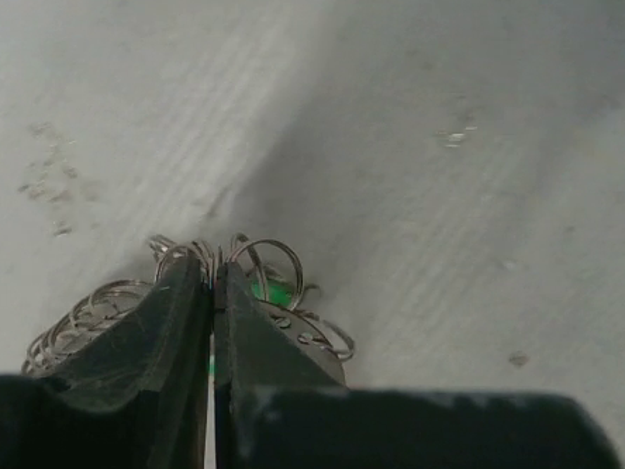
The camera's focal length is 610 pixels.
Measured from the camera, the surface at (620, 30) is 6.8 inches away.
The range from the camera to the surface at (610, 82) is 7.0 inches.
The estimated depth of the surface at (331, 261) from the camera is 7.7 inches.
From the viewpoint of this photo, the surface at (227, 83) is 7.1 inches away.
Looking through the camera, the surface at (209, 155) is about 7.3 inches away.
The surface at (294, 280) sits 7.8 inches from the camera.
The surface at (439, 54) is at a depth of 6.9 inches.
The vector from the surface at (294, 280) to the surface at (620, 30) has a length of 4.6 inches.
